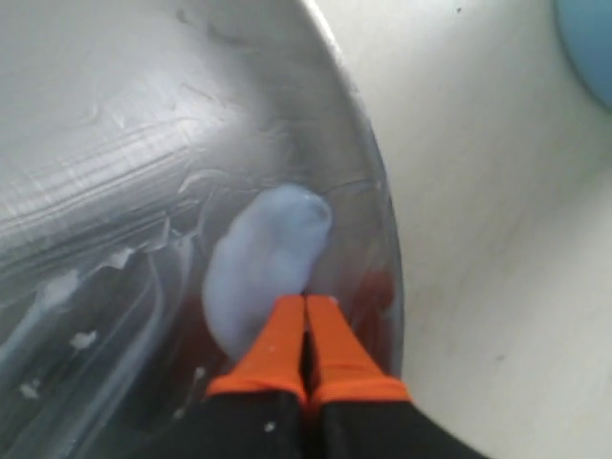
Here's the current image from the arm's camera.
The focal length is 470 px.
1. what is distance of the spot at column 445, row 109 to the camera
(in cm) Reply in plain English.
Relative to the camera, the spot at column 445, row 109 sits at a depth of 14.8 cm.
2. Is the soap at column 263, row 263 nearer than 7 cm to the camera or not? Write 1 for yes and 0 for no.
0
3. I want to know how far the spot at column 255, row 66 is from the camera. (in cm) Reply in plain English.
The spot at column 255, row 66 sits 12.3 cm from the camera.
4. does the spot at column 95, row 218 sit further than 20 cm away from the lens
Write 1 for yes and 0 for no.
0
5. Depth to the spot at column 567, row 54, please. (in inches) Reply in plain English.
Seen from the camera, the spot at column 567, row 54 lies at a depth of 6.6 in.
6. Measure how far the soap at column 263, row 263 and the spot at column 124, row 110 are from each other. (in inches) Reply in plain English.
The distance of the soap at column 263, row 263 from the spot at column 124, row 110 is about 2.0 in.
